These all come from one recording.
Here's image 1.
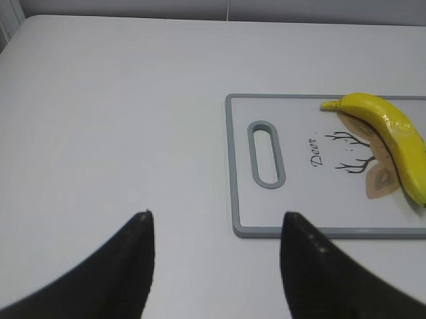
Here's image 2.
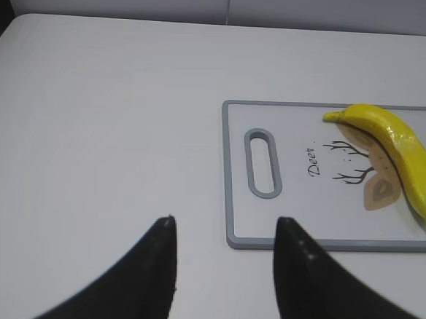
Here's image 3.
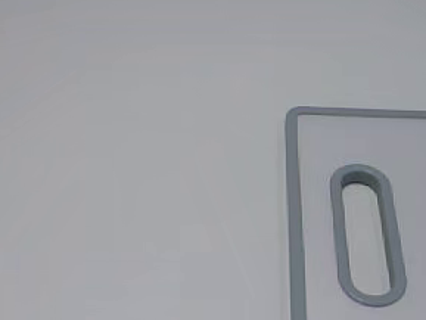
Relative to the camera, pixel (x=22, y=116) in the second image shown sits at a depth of 496 mm.
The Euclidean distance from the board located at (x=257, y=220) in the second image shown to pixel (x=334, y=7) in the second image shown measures 471 mm.
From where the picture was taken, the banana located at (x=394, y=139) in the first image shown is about 432 mm away.
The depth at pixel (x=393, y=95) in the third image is 544 mm.
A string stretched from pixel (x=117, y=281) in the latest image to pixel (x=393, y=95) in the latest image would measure 255 mm.
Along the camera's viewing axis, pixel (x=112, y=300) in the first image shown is 79 mm out.
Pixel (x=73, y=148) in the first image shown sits 453 mm from the camera.
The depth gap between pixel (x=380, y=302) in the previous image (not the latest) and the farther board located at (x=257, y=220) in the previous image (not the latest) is 326 mm.
